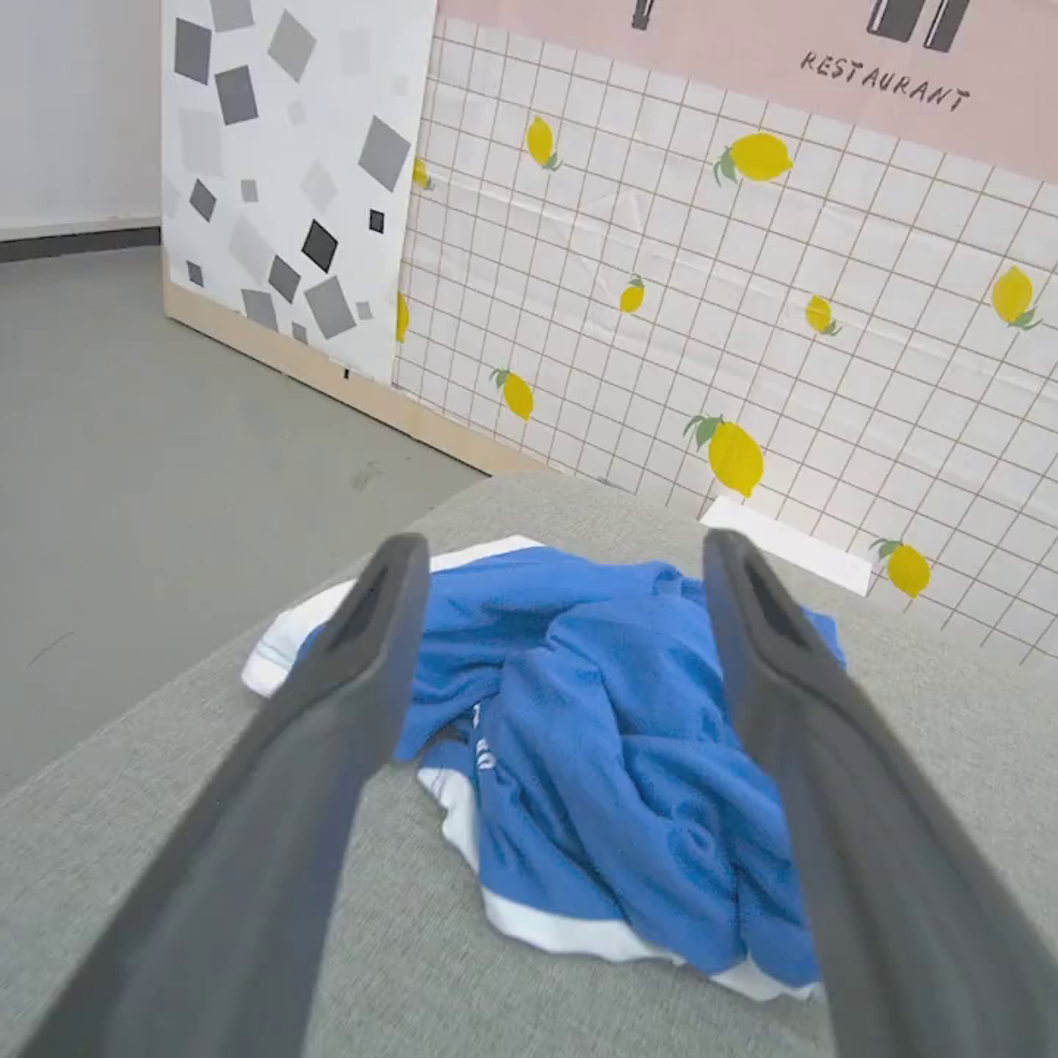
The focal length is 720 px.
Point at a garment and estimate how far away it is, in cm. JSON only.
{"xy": [600, 750], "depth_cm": 22.8}
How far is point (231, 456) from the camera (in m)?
1.10
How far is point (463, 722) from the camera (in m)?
0.28
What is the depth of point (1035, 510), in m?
0.81
